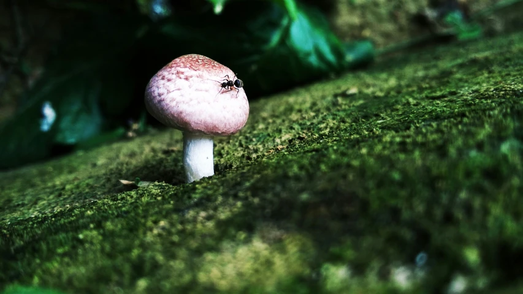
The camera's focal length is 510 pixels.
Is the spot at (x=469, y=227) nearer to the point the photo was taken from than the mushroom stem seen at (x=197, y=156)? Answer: yes
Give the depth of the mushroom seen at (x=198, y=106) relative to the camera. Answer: about 139 millimeters
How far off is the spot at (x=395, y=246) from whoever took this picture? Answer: about 100 millimeters
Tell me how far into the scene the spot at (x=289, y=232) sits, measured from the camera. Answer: about 107 millimeters
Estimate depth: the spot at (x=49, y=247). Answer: about 117 millimeters
